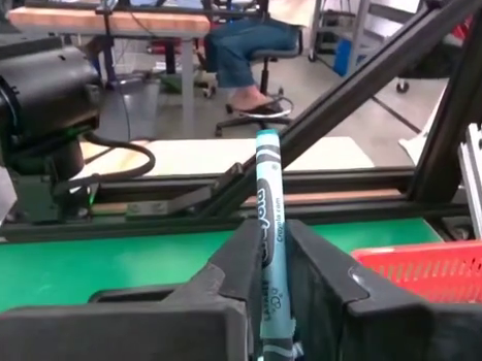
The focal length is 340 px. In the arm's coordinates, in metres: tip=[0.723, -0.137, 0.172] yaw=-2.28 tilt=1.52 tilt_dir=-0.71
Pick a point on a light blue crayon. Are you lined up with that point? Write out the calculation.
Light blue crayon: pixel (266, 227)
Going straight down, the gripper lands at: (273, 236)
Gap right in the picture ≈ -0.003 m
Gap up in the picture ≈ -0.007 m (as if seen from straight overhead; perspective puts the point's pixel above the landing spot)
Picture right, in the arm's axes = (cos(yaw), sin(yaw)) = (cos(-2.28), sin(-2.28)) = (-0.651, -0.759)
Picture up, in the arm's axes = (-sin(yaw), cos(yaw)) = (0.759, -0.651)
Move = gap right × picture right + gap up × picture up = -0.003 × (-0.651, -0.759) + (-0.007) × (0.759, -0.651) = (-0.003, 0.007) m
New position = tip + move = (0.723, -0.137) + (-0.003, 0.007) = (0.720, -0.130) m
Distance to move = √((-0.003)² + 0.007²) = 0.008 m
Lined up (within 0.02 m)? 0.008 < 0.02, so yes
